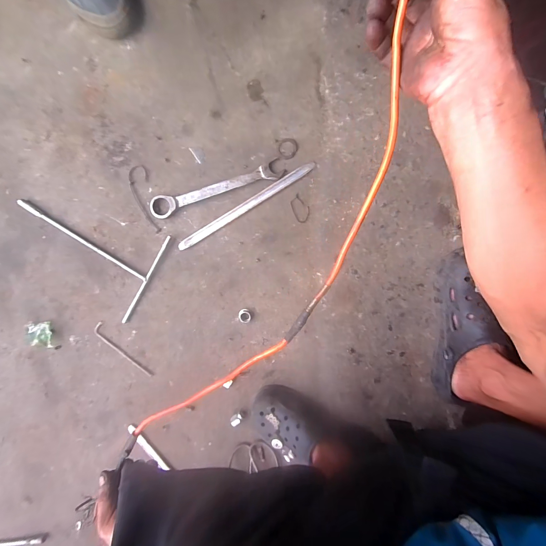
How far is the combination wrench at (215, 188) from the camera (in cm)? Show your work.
Opposite edges: (152, 215), (283, 172)
Real size parallel to the image plane: about 25.3 cm
Size in pixels = sqrt((283 - 152)^2 + (215 - 172)^2) = 138 px
Focal length: about 280 px
Distance = focal length * real size / size in pixels = 280 * 25.3 / 138 = 51.3 cm
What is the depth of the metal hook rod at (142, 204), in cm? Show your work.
Opposite edges: (141, 164), (156, 233)
Real size parallel to the image plane: about 13.3 cm
Size in pixels = sqrt((156 - 141)^2 + (233 - 164)^2) = 71 px
Distance = focal length * real size / size in pixels = 280 * 13.3 / 71 = 52.5 cm
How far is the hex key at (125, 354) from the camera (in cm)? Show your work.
Opposite edges: (97, 323), (150, 376)
Real size parallel to the image plane: about 15.5 cm
Size in pixels = sqrt((150 - 97)^2 + (376 - 323)^2) = 75 px
Distance = focal length * real size / size in pixels = 280 * 15.5 / 75 = 57.9 cm
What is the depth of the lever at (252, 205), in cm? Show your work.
Opposite edges: (179, 248), (314, 164)
Real size parallel to the image plane: about 29.6 cm
Size in pixels = sqrt((314 - 179)^2 + (248 - 164)^2) = 159 px
Distance = focal length * real size / size in pixels = 280 * 29.6 / 159 = 52.1 cm
